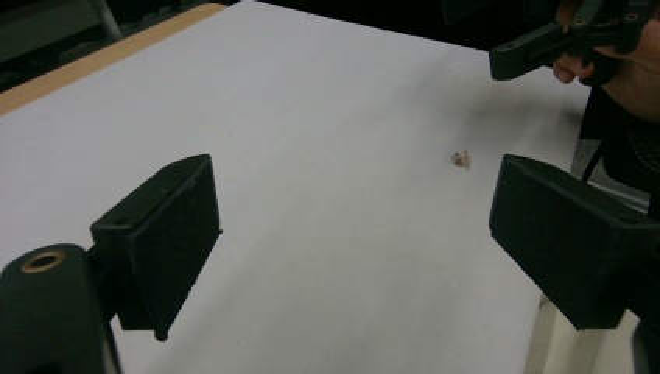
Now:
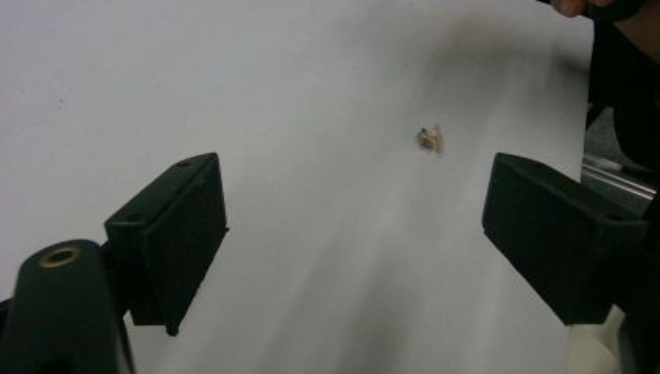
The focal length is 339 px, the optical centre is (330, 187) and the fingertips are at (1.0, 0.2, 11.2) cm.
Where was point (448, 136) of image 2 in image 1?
[475, 159]
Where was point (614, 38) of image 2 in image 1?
[602, 96]
